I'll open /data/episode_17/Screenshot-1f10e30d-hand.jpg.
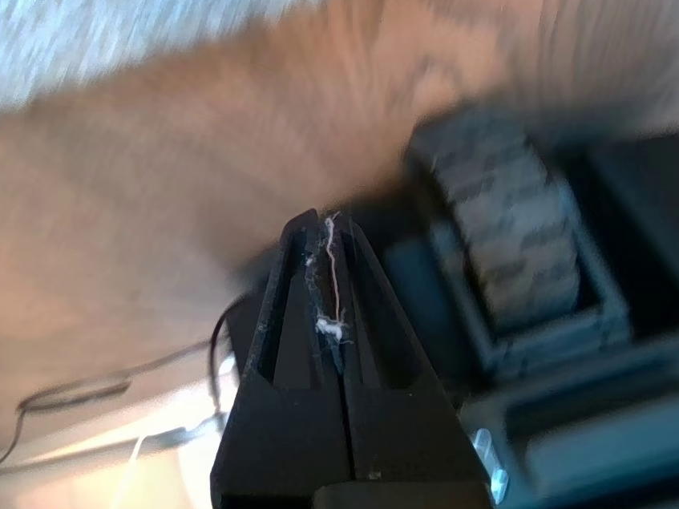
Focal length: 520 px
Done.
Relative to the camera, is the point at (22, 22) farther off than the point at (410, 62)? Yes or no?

No

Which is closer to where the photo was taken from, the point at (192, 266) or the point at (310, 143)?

The point at (310, 143)

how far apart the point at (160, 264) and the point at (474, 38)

Around 30.2 centimetres

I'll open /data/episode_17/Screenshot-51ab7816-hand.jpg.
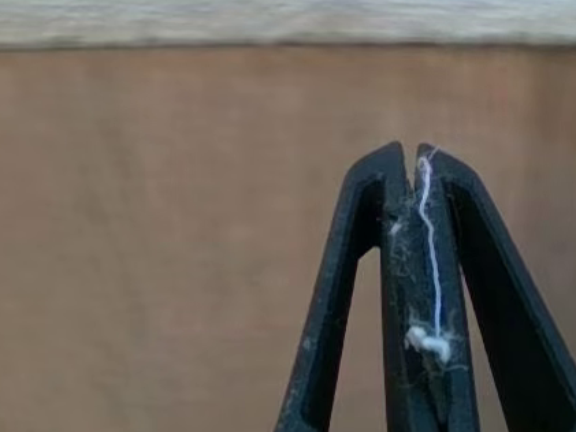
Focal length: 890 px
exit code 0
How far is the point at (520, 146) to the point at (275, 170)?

Around 12.5 centimetres

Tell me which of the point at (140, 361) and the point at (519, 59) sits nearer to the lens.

The point at (519, 59)

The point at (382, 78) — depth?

Around 43.7 centimetres

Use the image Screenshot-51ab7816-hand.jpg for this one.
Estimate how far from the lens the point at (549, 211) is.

Around 45.9 centimetres

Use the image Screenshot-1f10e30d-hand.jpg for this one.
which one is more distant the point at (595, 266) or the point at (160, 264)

The point at (160, 264)

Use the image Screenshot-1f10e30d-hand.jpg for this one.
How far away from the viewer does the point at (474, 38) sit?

Around 31.3 centimetres

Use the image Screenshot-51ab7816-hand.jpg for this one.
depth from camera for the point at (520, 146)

Around 44.6 centimetres

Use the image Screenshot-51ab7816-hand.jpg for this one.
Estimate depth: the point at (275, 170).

Around 46.1 centimetres

